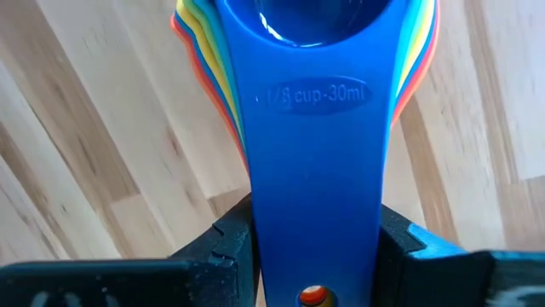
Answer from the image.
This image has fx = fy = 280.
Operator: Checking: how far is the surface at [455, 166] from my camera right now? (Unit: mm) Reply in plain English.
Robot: The surface at [455, 166] sits 166 millimetres from the camera.
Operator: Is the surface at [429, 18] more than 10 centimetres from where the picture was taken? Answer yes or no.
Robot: no
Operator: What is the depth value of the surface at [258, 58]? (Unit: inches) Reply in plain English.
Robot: From the viewpoint of this photo, the surface at [258, 58] is 2.7 inches away.
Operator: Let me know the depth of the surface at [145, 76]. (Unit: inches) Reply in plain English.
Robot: The surface at [145, 76] lies at roughly 6.7 inches from the camera.
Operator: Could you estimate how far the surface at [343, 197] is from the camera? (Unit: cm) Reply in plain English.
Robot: The distance from the camera to the surface at [343, 197] is 7.4 centimetres.
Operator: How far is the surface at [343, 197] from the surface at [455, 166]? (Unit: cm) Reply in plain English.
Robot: The surface at [343, 197] and the surface at [455, 166] are 12.9 centimetres apart.
